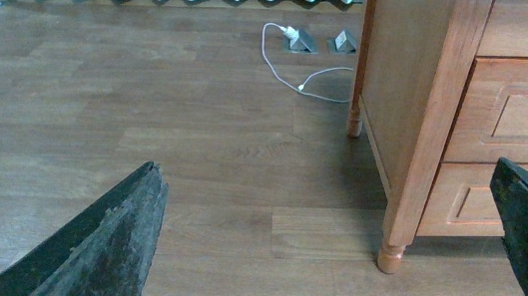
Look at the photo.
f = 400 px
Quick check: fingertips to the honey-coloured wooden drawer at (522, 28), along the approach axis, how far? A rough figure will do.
0.31 m
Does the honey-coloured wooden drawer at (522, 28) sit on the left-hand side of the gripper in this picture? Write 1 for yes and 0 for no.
0
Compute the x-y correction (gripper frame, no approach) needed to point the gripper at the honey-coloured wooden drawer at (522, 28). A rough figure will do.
right 0.23 m, down 0.07 m
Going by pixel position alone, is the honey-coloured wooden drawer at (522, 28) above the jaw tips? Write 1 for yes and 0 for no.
1
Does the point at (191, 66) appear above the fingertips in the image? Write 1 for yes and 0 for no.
1
